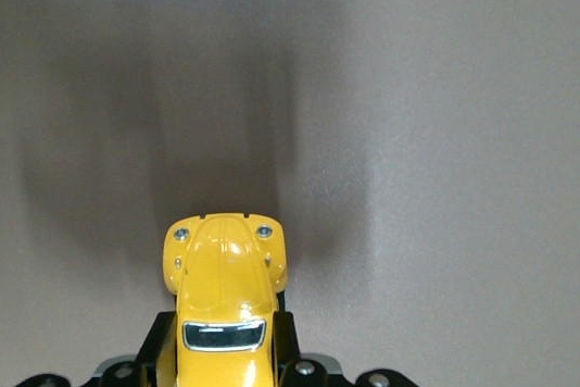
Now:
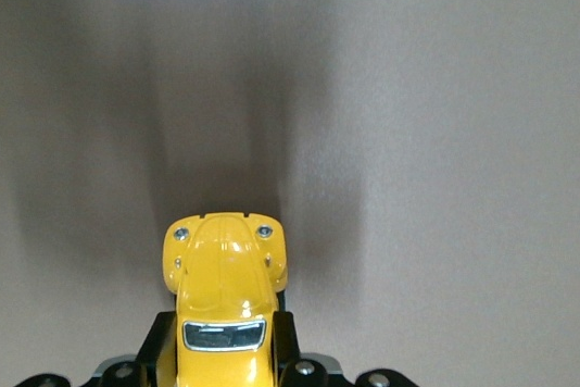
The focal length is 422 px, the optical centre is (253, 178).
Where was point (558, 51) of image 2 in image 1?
out of view
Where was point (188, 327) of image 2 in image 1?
moved
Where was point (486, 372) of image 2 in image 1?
out of view
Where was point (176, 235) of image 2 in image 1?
moved
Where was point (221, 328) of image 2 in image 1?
moved
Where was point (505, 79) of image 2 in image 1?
out of view
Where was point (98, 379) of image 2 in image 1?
on the gripper
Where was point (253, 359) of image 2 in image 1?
moved
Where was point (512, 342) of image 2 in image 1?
out of view
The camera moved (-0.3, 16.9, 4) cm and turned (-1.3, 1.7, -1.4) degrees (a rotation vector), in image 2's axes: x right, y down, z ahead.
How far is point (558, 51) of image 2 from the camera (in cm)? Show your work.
In image 1: out of view, so can't triangulate
Depth ≈ 15.5 cm
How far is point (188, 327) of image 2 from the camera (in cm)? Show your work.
In image 1: it moved, so can't triangulate
Depth ≈ 13.8 cm
